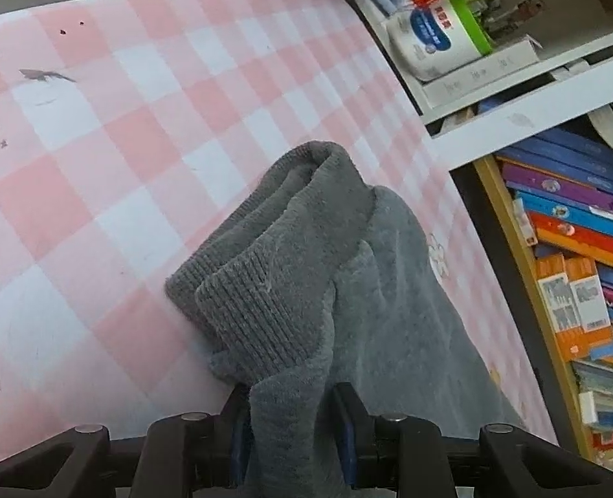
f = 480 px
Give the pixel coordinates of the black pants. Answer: Can't see any black pants.
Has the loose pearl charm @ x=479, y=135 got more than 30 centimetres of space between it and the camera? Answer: No loose pearl charm in view.
Which sits further from the lens, the spot at pixel x=7, y=496 or the pink checked cloth @ x=33, y=156? Answer: The pink checked cloth @ x=33, y=156.
